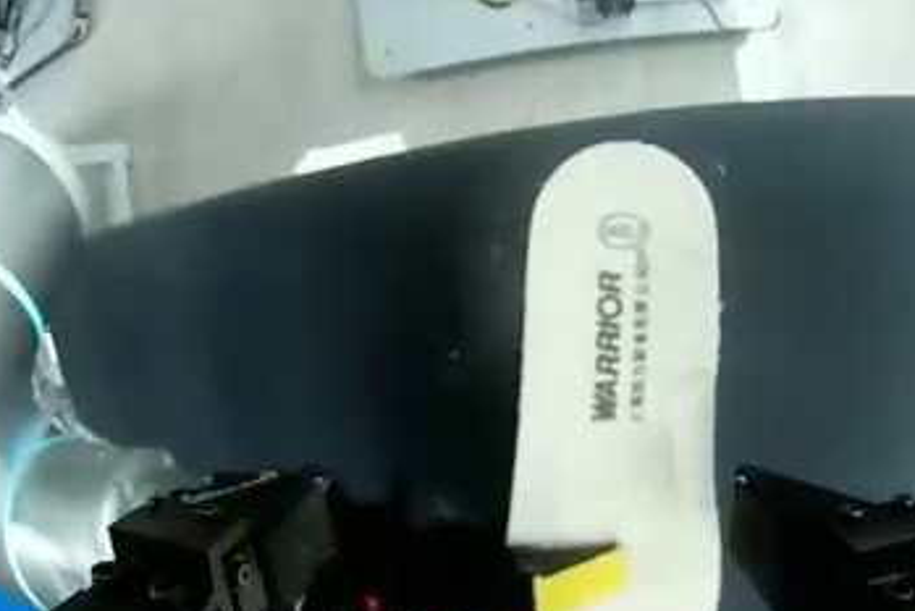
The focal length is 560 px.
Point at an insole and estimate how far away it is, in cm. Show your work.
Position in the image: (625, 250)
Edge pixels: (520, 431), (711, 431)
Size in the image = 711 - 520 = 191 px
True size ~ 6.7 cm
Depth = focal length * true size / size in the image = 560 * 6.7 / 191 = 19.6 cm
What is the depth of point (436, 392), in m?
0.390
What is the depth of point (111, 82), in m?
1.142
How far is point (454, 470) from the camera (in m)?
0.403
